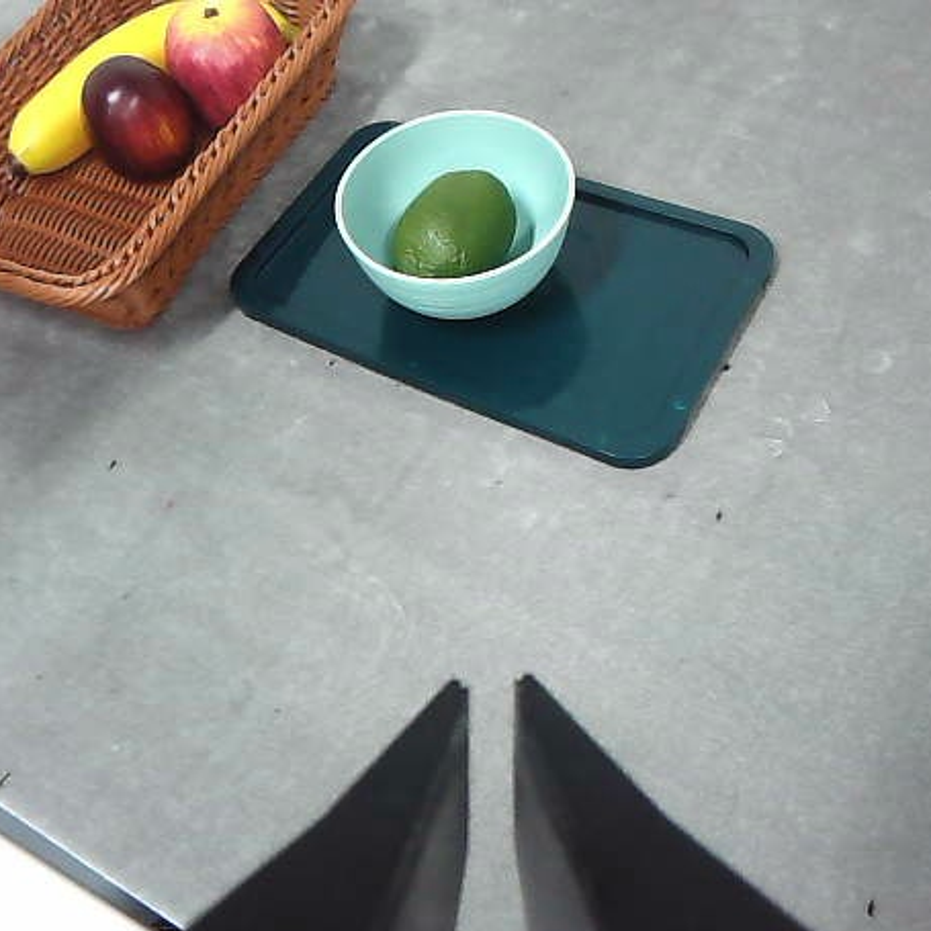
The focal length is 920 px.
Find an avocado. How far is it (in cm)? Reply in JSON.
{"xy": [453, 224], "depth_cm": 45.9}
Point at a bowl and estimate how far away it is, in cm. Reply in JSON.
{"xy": [524, 158], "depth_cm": 48.4}
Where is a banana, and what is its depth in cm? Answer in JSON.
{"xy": [72, 109], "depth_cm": 54.1}
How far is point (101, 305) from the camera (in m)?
0.489
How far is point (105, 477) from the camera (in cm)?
46.7
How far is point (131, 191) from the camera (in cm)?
56.1
